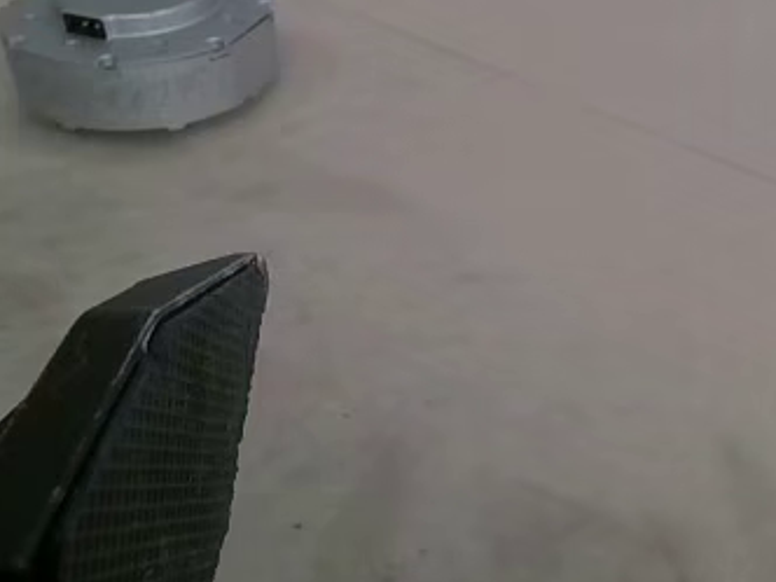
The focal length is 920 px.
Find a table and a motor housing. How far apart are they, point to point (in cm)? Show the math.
Table: at (695, 351), depth ≈ 23.5 cm
Motor housing: at (136, 38), depth ≈ 29.8 cm
Difference across the image ≈ 19.2 cm
Depth difference = 29.8 − 23.5 = 6.3 cm
Total distance = √(difference across the image² + depth difference²) = √(19.2² + 6.3²) = 20.2 cm
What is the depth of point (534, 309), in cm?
24.7
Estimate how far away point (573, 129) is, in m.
0.33
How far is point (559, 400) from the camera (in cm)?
22.0
